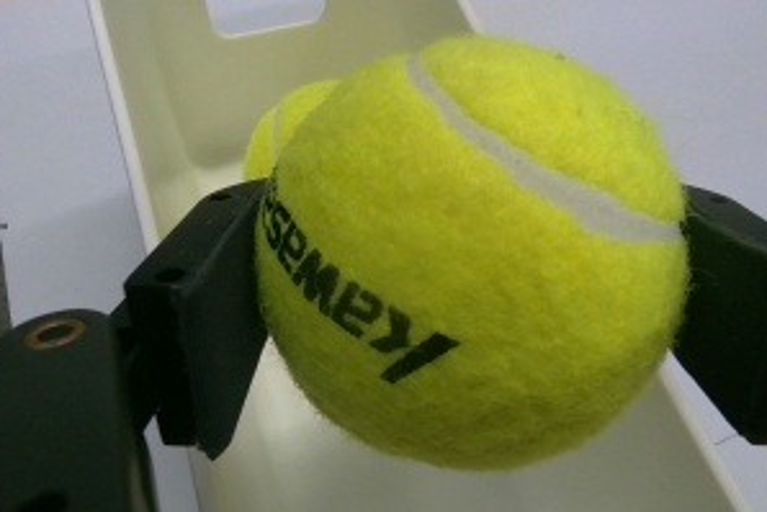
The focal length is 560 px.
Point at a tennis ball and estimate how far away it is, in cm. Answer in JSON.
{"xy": [472, 250], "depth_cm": 7.0}
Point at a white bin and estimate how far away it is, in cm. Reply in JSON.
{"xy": [624, 508], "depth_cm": 14.2}
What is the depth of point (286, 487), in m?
0.186
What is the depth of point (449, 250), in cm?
7.1
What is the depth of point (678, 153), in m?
0.263
